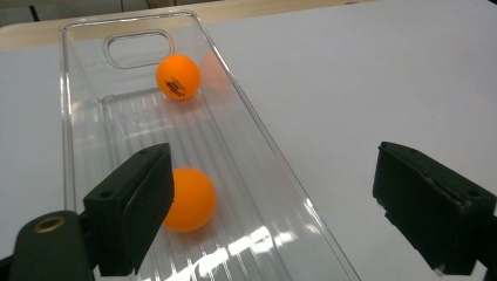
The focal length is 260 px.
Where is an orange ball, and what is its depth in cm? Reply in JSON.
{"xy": [178, 72], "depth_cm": 21.7}
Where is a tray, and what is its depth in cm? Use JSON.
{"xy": [264, 240], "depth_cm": 17.7}
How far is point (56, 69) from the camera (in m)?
0.256
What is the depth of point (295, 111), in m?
0.255
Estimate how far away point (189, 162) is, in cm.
20.8
